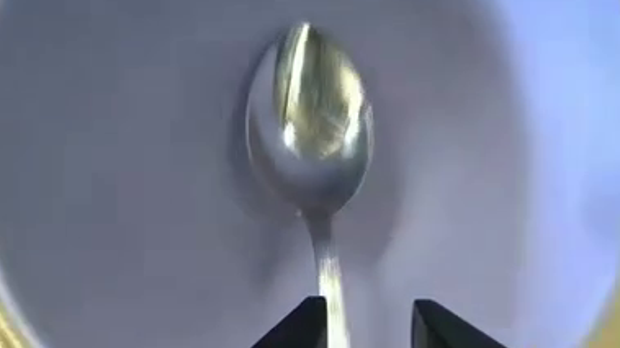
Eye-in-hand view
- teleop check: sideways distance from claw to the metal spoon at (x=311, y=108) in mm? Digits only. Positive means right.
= -17
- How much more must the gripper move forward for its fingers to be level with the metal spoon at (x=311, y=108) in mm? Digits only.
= 89
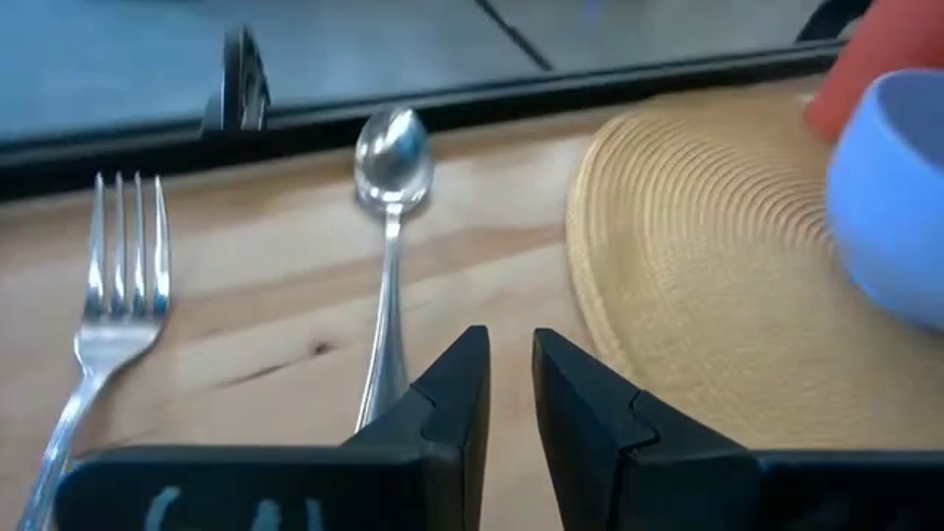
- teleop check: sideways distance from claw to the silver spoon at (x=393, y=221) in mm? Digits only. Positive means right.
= -53
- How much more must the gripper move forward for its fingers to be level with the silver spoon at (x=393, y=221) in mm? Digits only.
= 140
